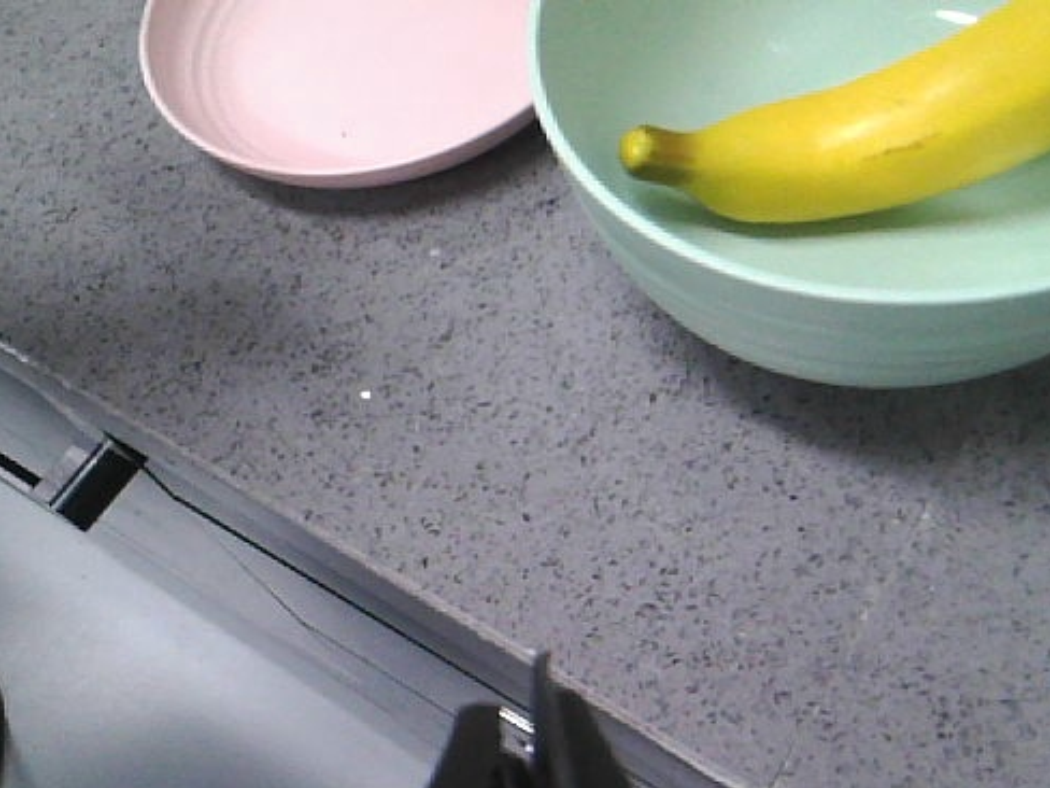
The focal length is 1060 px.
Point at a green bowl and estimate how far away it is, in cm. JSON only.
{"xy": [857, 302], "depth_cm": 22.9}
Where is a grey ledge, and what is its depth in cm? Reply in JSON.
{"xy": [147, 711], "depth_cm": 127.5}
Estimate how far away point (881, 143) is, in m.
0.308
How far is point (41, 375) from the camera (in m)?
0.395
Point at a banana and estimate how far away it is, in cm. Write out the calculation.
Location: (898, 134)
Endpoints: (902, 58), (946, 191)
Apparent span = √((946 - 902)² + (191 - 58)²) = 140 px
True span ≈ 4.0 cm
Distance from the camera = focal length × true span / apparent span = 1060 × 4.0 / 140 = 30.3 cm
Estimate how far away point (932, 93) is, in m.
0.299
